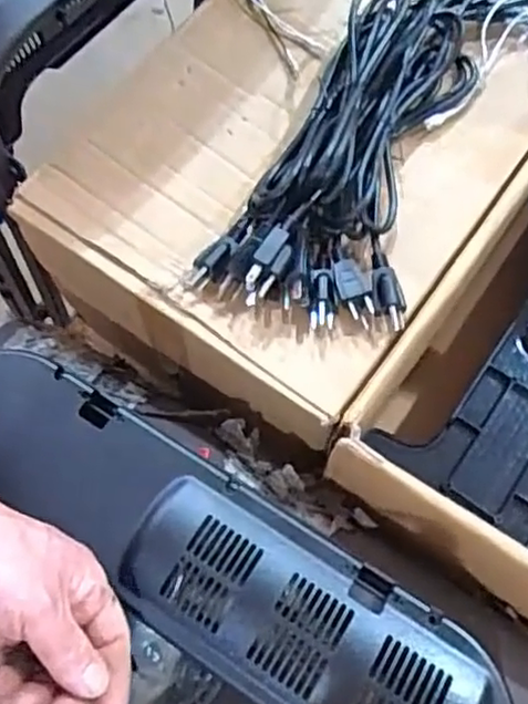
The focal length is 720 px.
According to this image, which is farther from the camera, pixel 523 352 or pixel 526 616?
pixel 523 352

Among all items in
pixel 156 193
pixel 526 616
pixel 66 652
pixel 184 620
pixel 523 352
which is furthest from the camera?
pixel 523 352

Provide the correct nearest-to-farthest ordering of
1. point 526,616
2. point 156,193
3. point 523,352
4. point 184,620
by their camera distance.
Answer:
point 184,620, point 526,616, point 156,193, point 523,352

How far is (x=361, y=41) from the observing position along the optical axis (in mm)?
662

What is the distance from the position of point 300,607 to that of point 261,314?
21.6 cm

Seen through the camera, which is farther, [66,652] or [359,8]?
[359,8]

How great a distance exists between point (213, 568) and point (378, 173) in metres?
0.331

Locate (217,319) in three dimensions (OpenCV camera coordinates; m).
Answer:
(-0.037, -0.027, 0.568)

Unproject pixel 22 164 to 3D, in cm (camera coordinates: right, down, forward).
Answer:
(-21.0, -16.4, 61.4)

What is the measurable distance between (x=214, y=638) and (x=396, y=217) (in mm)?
346

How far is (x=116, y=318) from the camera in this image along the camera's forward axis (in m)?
0.665

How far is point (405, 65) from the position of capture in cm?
63.0

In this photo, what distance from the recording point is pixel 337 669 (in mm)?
473

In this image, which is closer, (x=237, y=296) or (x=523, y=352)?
(x=237, y=296)

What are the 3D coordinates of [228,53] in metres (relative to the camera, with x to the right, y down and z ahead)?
(-0.034, -0.285, 0.670)

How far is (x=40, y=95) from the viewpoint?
0.633 m

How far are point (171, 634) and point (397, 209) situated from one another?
37.2cm

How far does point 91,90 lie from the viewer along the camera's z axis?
64.6cm

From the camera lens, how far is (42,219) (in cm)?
59.8

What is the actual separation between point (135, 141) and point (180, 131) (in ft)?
0.139

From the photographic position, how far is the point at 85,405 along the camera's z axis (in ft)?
1.814

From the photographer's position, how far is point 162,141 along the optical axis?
2.098 ft

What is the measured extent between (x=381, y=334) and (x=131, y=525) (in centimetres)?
23.7
